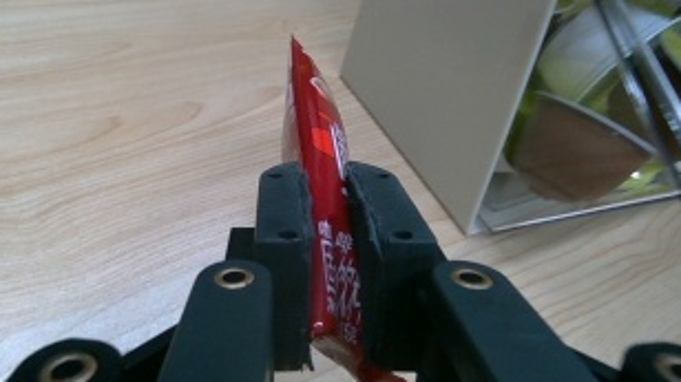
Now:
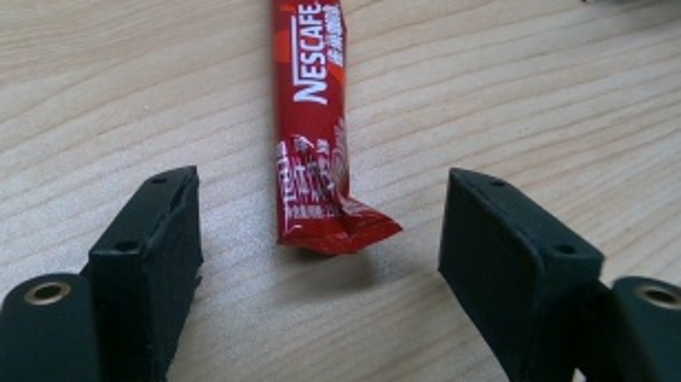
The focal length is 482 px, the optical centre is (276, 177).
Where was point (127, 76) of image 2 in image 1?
[112, 320]
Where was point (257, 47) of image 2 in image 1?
hidden
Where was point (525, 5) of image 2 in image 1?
hidden
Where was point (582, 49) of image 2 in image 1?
hidden
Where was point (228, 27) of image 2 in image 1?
[194, 269]
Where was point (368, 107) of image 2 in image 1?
hidden
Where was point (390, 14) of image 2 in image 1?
hidden
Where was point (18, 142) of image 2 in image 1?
out of view
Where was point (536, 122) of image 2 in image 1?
hidden
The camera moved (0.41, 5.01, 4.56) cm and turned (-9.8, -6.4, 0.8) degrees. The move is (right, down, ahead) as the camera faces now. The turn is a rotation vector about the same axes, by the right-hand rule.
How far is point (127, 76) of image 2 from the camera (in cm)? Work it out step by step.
In image 1: (112, 320)
Lens distortion: small
With the camera's turn undone = (112, 320) rotated by (9.8, 6.4, -0.8) degrees = (176, 233)
Disparity in y = 233 - 76 = 157 px
Pixels from centre = 233 - 177 = 56 px
Depth = (focal length * move down - pixels from centre * move ahead) / disparity = (482 * 5.01 - 56 * 4.56) / 157 = (2414.82 - 255.36) / 157 = 2159.46 / 157 = 13.8 cm
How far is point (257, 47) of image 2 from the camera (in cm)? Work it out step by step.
In image 1: hidden, so can't triangulate
Depth ≈ 14.6 cm
